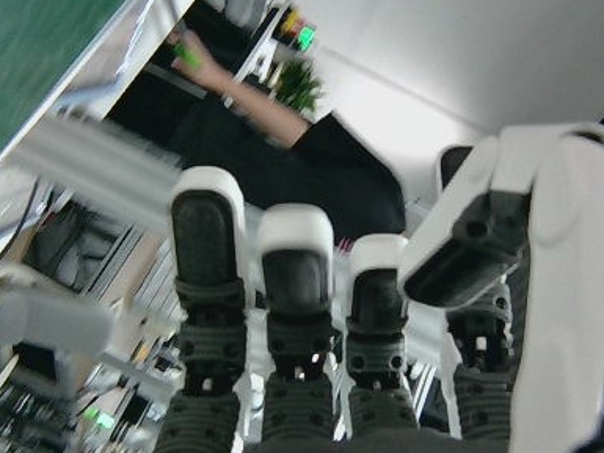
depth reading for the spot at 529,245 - 3.9 inches.
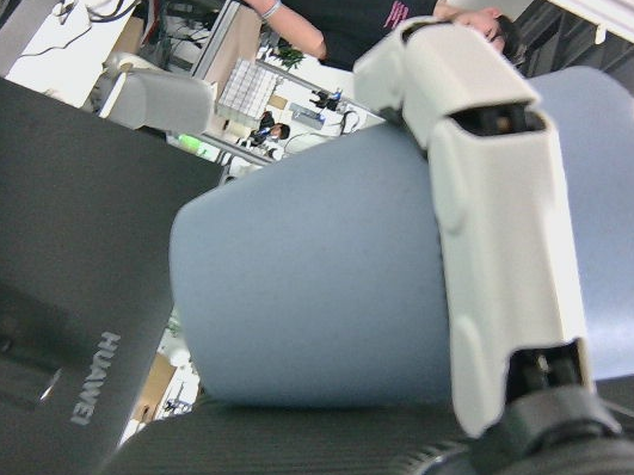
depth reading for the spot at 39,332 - 24.7 inches.
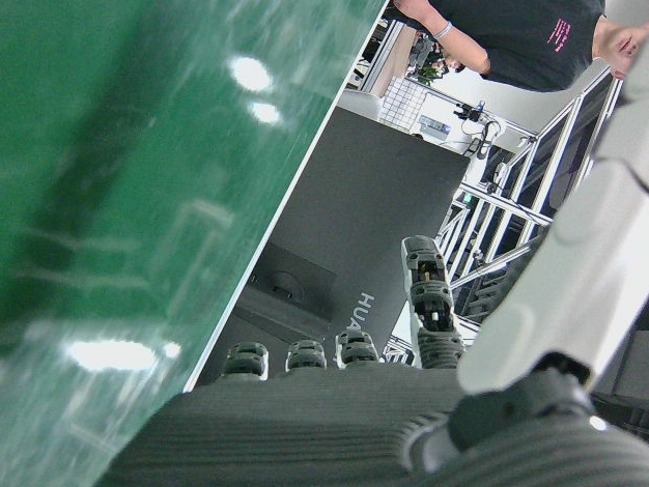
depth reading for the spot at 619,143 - 2.8 inches.
